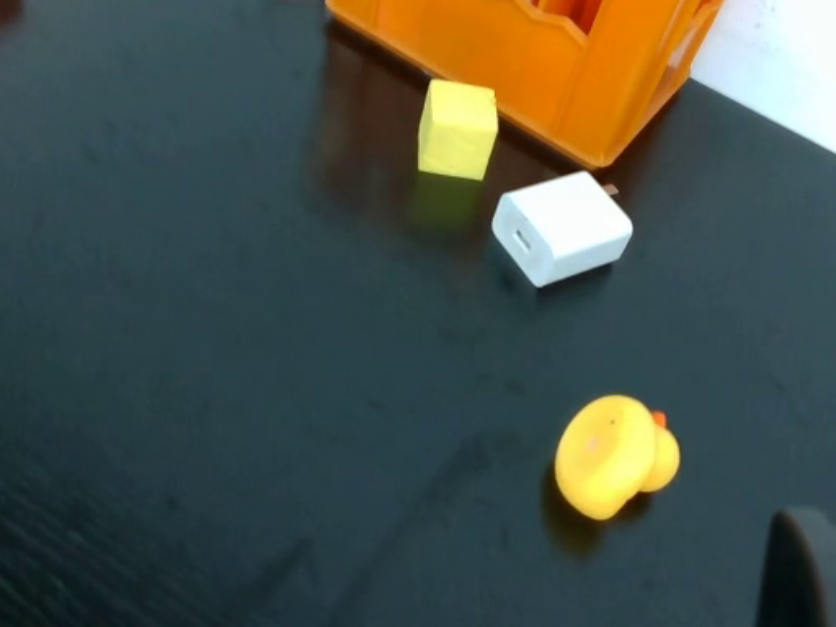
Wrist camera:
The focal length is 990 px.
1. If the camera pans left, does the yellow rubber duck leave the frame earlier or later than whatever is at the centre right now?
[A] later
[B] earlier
B
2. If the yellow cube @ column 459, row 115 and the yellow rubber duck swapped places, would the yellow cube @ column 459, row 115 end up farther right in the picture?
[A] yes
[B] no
A
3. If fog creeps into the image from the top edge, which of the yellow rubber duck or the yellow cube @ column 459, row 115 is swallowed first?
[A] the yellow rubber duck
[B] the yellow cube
B
